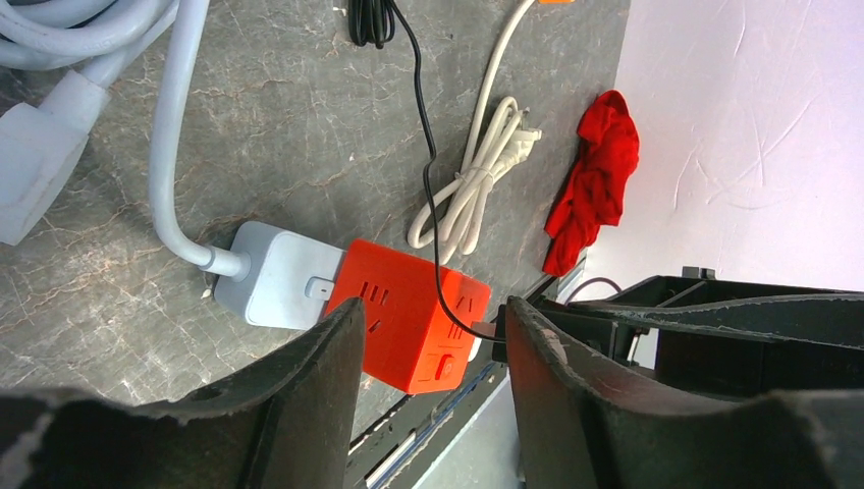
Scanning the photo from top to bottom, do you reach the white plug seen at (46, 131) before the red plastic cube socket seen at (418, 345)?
Yes.
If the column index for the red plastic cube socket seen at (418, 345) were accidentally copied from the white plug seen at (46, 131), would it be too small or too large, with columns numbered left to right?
Too small.
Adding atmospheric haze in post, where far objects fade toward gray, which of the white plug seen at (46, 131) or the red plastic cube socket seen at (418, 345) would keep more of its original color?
The white plug.
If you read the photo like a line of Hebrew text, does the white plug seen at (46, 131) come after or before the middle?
After.
